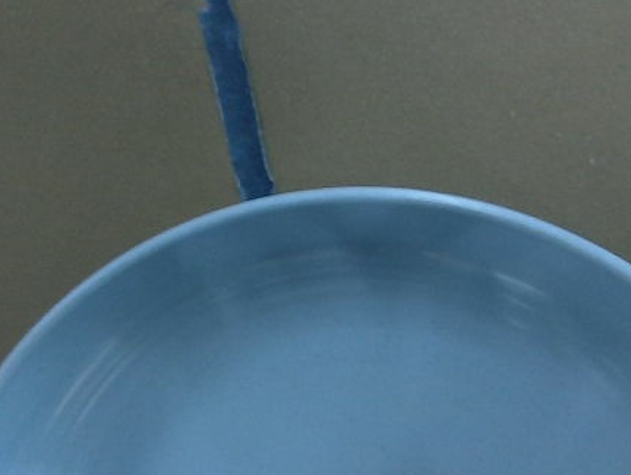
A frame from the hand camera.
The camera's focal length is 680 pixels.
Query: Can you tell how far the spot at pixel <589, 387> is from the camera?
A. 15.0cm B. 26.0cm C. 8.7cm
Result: A. 15.0cm
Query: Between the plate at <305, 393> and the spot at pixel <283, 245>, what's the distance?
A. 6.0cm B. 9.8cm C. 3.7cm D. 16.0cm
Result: C. 3.7cm
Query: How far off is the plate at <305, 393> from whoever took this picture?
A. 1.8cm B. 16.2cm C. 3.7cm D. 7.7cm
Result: B. 16.2cm
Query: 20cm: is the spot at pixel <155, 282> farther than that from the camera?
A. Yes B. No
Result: B. No
